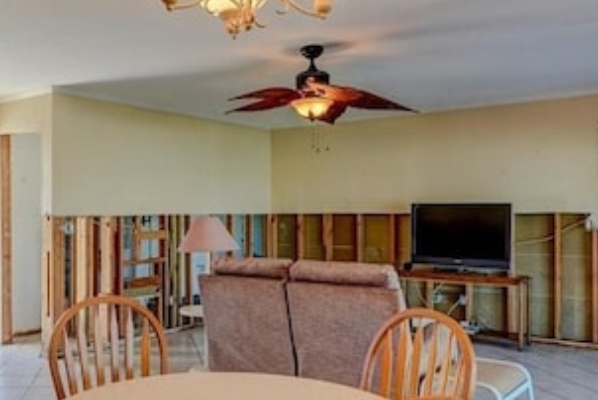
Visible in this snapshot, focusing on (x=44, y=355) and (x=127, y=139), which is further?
(x=127, y=139)

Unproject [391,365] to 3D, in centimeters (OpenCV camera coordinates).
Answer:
(32, 61, 231)

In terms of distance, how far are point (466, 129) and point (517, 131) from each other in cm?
50

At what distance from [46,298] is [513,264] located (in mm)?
4577

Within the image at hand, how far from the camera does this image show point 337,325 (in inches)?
128

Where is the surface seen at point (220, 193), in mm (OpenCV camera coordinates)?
(-956, -77, 7219)

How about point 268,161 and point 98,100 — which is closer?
point 98,100

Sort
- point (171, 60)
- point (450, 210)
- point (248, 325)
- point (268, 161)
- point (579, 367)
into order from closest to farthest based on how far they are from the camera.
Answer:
point (248, 325), point (171, 60), point (579, 367), point (450, 210), point (268, 161)

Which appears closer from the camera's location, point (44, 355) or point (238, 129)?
point (44, 355)

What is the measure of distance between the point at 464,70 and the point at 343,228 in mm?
2920

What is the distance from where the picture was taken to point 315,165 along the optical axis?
25.7ft

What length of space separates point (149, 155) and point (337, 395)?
15.2ft

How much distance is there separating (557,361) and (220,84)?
3.75 metres

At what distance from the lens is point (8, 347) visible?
5.23 m

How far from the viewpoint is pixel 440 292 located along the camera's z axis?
6921 millimetres

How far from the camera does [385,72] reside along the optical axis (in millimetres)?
5073

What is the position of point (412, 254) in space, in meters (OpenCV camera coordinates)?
(1.16, 0.60, 6.85)

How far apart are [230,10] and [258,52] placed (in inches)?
84.8

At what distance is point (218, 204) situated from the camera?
7189mm

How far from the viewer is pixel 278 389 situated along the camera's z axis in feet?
6.50

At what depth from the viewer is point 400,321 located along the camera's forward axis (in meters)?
2.29

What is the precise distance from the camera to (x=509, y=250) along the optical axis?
20.6 ft

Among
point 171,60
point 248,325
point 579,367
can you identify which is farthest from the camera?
point 579,367
